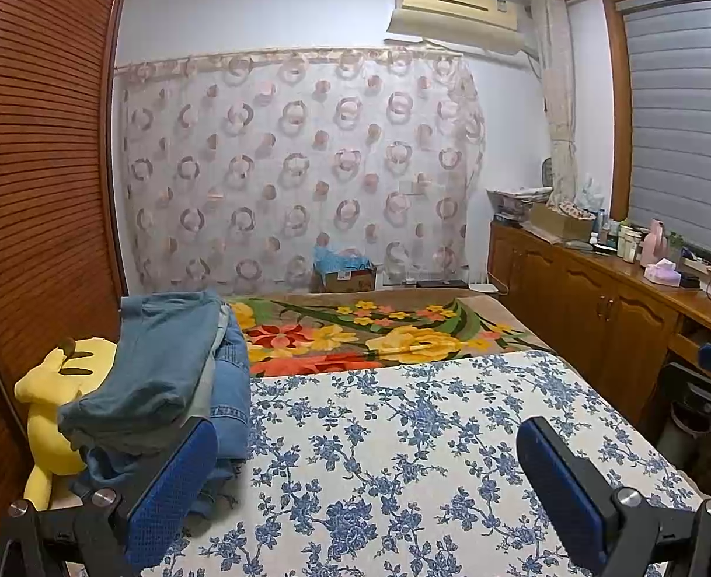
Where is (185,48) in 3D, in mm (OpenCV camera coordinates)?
(-1022, -1476, 1649)

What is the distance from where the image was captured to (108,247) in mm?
1070

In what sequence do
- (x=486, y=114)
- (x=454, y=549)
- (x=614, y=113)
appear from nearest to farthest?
(x=454, y=549) → (x=614, y=113) → (x=486, y=114)

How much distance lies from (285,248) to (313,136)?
0.699m

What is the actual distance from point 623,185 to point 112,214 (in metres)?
2.471

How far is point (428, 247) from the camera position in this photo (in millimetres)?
2301

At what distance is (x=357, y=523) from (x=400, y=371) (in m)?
0.278

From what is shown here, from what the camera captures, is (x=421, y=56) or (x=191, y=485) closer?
(x=191, y=485)

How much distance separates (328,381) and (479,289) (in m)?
2.000

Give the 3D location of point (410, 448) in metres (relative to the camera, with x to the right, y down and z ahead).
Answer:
(0.064, 0.184, 0.387)

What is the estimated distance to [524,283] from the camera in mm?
2026

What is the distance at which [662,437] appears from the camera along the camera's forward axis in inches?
44.79

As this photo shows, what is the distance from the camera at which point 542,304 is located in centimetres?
186.0

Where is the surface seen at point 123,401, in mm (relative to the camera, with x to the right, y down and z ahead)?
(-197, 90, 249)

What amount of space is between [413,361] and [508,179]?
178.3 centimetres

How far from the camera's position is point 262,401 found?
468mm

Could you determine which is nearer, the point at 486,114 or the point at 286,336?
the point at 286,336

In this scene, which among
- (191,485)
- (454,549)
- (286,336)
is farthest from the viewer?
(286,336)

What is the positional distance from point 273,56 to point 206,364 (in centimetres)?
207.6

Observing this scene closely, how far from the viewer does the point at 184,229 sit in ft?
6.599

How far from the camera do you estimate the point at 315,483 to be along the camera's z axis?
336 mm

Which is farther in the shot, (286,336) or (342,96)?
(342,96)

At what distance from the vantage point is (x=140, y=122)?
5.723 ft
